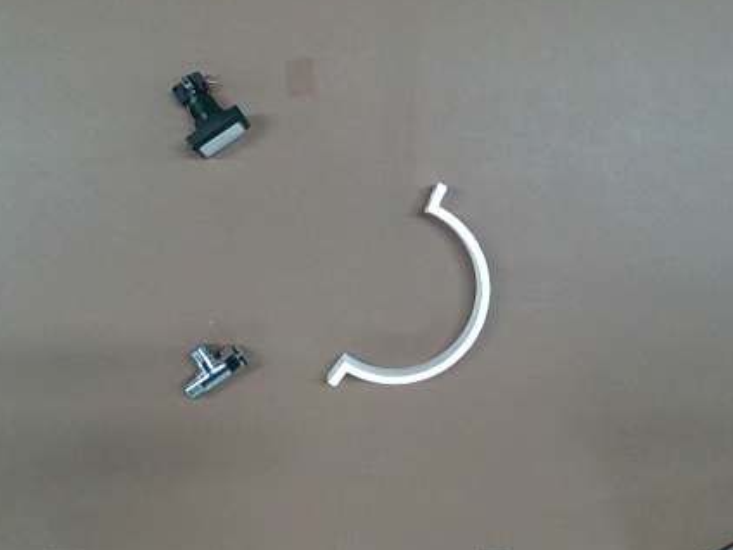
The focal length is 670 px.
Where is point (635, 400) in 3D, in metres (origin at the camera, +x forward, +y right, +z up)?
(0.608, 0.240, -0.113)

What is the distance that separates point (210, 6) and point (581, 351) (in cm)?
43.6

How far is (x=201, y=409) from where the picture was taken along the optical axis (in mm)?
590

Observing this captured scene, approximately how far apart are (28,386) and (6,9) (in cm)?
32.5

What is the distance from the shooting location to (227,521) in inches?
23.61

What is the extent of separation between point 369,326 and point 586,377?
0.657 ft

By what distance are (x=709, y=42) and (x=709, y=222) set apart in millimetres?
149

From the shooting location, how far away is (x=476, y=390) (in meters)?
0.601

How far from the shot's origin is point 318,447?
598 mm

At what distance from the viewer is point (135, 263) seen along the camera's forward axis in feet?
1.896

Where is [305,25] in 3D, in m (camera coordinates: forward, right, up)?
(0.570, -0.052, 0.208)

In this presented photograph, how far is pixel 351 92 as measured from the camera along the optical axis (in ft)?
1.890

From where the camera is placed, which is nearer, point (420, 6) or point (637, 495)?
point (420, 6)

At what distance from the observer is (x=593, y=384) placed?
1.987ft

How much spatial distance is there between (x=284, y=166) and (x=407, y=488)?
308 millimetres

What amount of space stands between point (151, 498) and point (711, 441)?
1.685 ft

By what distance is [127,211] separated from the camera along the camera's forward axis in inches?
22.60

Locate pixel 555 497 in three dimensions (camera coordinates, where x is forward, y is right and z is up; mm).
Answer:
(612, 173, -204)

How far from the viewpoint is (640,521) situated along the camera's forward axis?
61.7cm

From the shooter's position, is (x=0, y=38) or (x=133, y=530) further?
(x=133, y=530)
